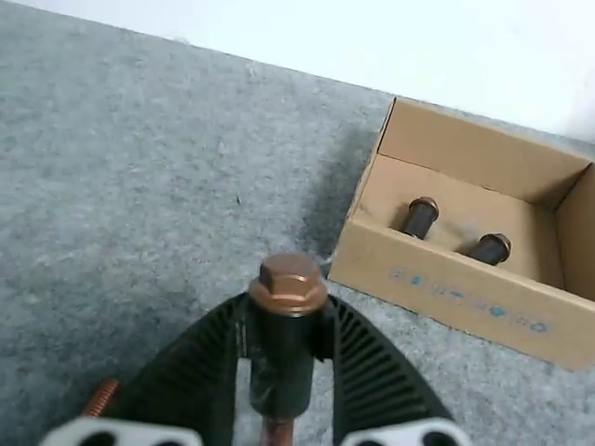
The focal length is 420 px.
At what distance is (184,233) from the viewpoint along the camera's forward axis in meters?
0.25

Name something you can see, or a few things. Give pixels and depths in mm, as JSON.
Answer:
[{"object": "sleeved bolt", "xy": [293, 281], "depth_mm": 111}]

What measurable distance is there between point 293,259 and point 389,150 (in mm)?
243

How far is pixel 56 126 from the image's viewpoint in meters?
0.30

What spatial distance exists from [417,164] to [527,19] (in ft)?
0.60

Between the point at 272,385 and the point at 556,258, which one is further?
the point at 556,258

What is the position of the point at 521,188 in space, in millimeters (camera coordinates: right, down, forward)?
(165, -27, 327)

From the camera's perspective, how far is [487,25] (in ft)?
1.28

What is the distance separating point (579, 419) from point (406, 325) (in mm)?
95

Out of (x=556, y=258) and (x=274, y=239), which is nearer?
(x=274, y=239)

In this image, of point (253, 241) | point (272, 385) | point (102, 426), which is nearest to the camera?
point (102, 426)

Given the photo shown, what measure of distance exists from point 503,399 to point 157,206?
223mm

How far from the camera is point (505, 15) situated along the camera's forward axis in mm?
384

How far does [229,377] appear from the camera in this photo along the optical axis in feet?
0.31

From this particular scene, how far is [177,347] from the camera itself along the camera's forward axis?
9.7cm

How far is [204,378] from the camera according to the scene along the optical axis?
90 mm

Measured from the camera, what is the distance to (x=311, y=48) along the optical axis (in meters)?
0.42

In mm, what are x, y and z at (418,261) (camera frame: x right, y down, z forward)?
(55, 19, 208)
